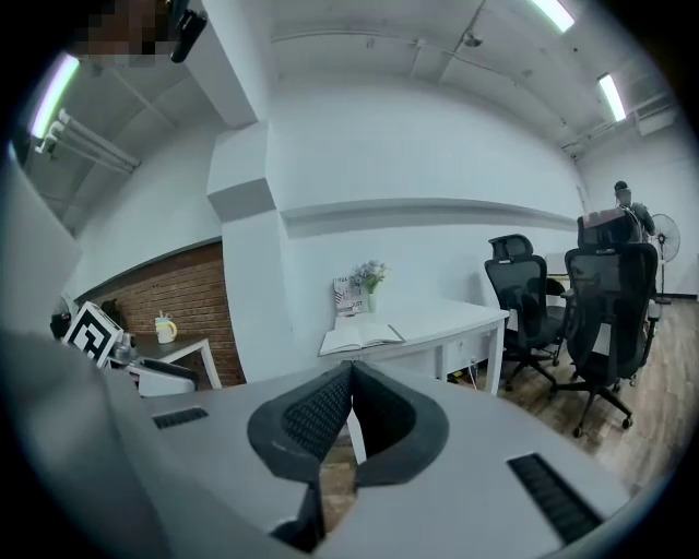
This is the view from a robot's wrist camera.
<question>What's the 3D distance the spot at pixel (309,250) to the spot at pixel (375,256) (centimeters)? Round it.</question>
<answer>46</answer>
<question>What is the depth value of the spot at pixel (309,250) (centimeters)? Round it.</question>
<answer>111</answer>
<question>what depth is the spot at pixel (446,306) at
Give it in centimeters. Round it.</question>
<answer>92</answer>
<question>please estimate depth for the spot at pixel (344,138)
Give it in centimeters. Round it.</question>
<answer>94</answer>
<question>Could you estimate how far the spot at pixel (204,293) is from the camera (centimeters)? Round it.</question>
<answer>106</answer>
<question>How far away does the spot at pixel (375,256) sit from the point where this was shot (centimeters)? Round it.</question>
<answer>114</answer>
